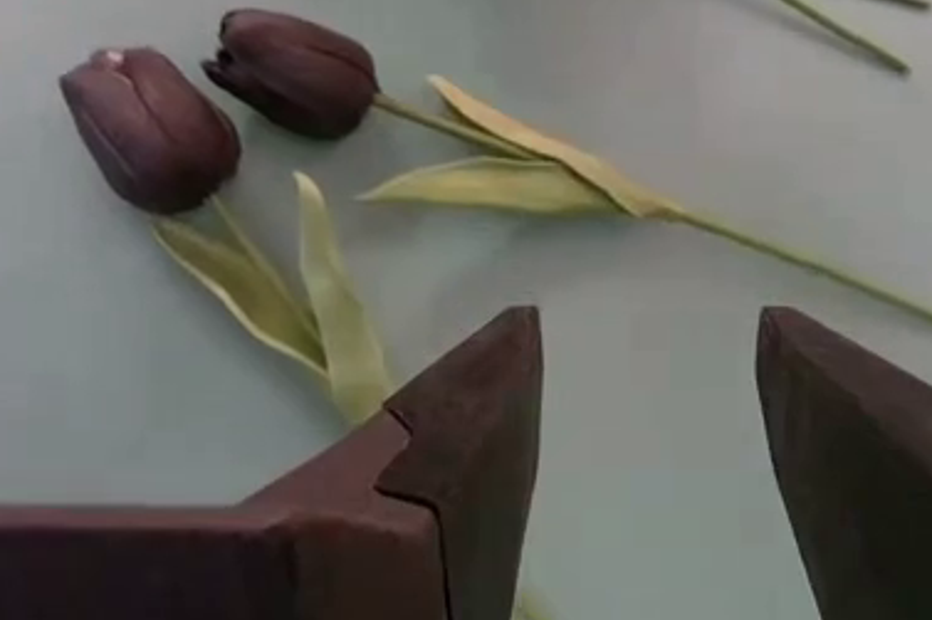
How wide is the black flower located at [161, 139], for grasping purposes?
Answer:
My estimate is 30 mm.
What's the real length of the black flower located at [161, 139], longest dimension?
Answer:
About 46 mm.
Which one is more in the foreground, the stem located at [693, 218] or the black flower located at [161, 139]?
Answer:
Closer: the black flower
